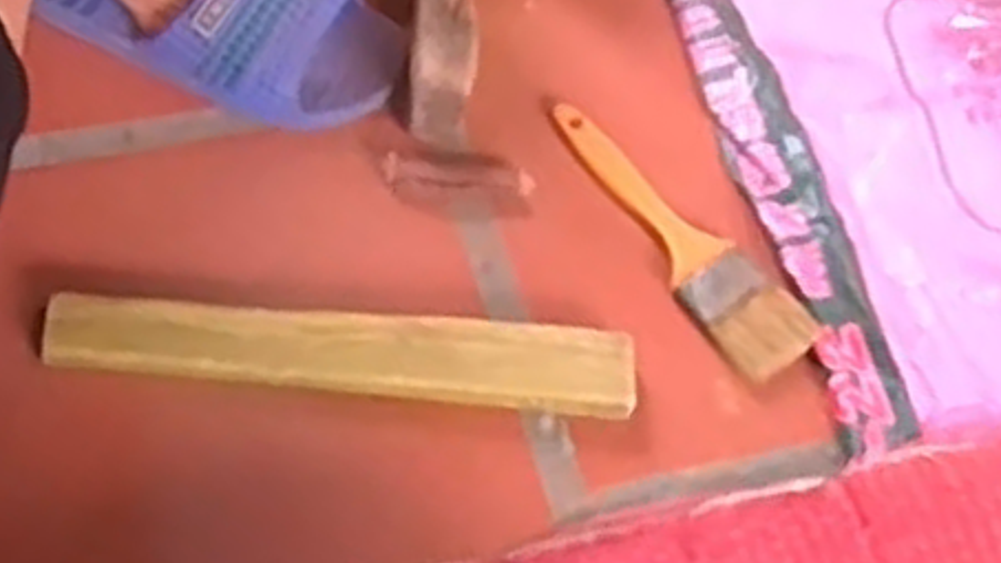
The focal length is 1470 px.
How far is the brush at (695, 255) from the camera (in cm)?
76.6
